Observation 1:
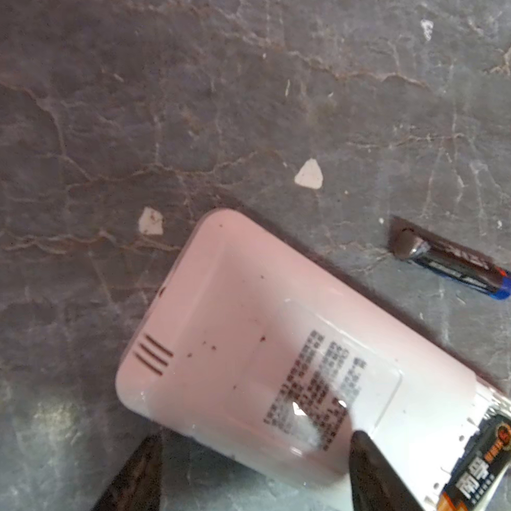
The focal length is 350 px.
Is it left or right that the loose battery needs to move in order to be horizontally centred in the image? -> left
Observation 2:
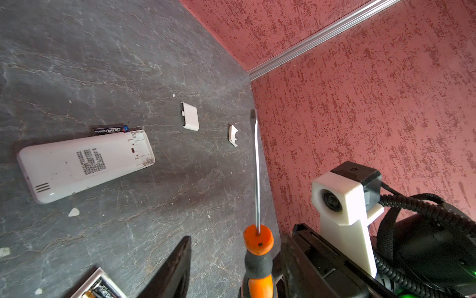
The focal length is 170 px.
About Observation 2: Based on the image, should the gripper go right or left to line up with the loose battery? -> left
